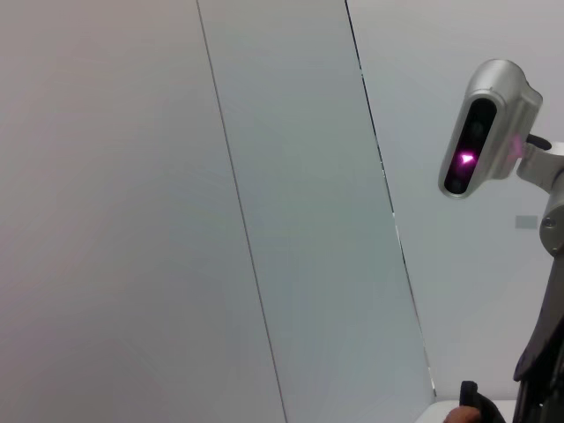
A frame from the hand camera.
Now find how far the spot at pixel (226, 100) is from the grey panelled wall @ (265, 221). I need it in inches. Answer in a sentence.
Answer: In the real scene, the grey panelled wall @ (265, 221) and the spot at pixel (226, 100) are separated by 5.8 in, point to point.
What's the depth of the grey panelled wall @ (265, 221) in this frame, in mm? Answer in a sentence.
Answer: In this image, the depth of the grey panelled wall @ (265, 221) is roughly 629 mm.
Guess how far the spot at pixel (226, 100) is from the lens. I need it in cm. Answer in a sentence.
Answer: Seen from the camera, the spot at pixel (226, 100) lies at a depth of 61.0 cm.
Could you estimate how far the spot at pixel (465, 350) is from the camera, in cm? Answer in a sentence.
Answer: The range from the camera to the spot at pixel (465, 350) is 87.9 cm.
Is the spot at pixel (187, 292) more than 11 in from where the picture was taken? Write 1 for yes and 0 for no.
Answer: 1
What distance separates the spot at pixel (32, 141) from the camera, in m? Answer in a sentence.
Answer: Seen from the camera, the spot at pixel (32, 141) lies at a depth of 0.414 m.
